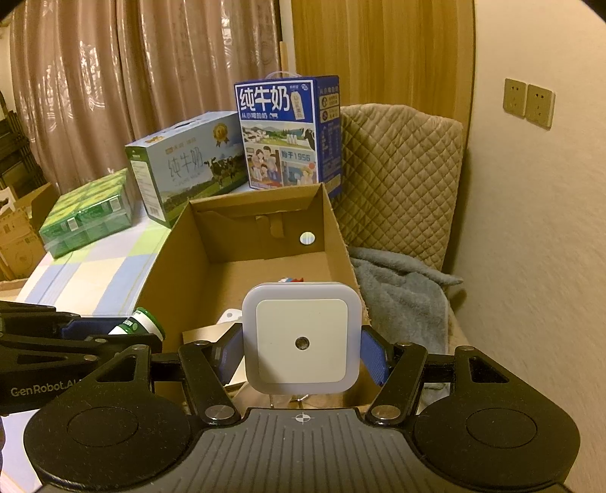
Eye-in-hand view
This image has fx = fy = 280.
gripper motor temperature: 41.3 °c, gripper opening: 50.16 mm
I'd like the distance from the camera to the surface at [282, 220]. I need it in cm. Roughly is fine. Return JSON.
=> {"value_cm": 44}
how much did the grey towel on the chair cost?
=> can't tell the towel's price from a photo.
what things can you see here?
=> milk cartons, an open cardboard box, a chair, a towel, curtains, wall switches or sockets
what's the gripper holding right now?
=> it's holding a white square device with rounded corners and a small dark circle in the middle.
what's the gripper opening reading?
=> 50.16 mm
